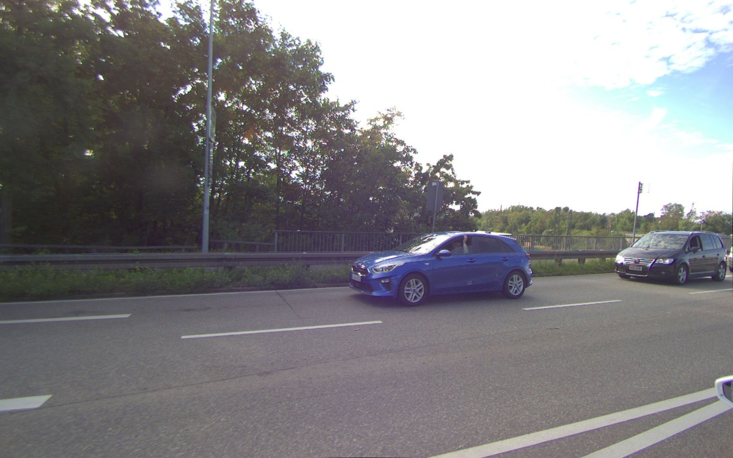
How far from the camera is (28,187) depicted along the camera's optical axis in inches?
500

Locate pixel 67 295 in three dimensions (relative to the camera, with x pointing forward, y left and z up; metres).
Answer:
(7.47, 6.01, -1.22)

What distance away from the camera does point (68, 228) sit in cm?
1318

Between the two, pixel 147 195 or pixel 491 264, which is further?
pixel 147 195

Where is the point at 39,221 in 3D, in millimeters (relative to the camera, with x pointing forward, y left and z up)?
(12573, 11013, 334)

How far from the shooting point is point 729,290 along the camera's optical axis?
392 inches

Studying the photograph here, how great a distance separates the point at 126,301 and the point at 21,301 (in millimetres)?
1740

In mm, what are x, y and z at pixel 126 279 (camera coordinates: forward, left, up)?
(8019, 5186, -989)

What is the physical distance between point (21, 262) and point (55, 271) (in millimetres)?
572

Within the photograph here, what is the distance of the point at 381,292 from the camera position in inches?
286

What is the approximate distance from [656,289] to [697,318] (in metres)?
3.52

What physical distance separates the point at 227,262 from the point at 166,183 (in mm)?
5373

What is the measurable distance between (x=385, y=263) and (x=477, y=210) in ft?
50.2

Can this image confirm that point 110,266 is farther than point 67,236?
No

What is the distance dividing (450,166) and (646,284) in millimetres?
11158

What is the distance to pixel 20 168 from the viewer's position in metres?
10.1

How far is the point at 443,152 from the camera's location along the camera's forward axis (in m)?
19.5

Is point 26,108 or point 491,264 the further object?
point 26,108

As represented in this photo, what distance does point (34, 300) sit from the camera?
7058mm

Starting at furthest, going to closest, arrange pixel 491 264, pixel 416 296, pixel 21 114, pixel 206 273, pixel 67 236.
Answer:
1. pixel 67 236
2. pixel 21 114
3. pixel 206 273
4. pixel 491 264
5. pixel 416 296

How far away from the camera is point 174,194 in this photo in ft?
41.1

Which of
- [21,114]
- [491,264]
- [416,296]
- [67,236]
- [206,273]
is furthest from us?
[67,236]

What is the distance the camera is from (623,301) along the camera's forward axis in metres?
7.94
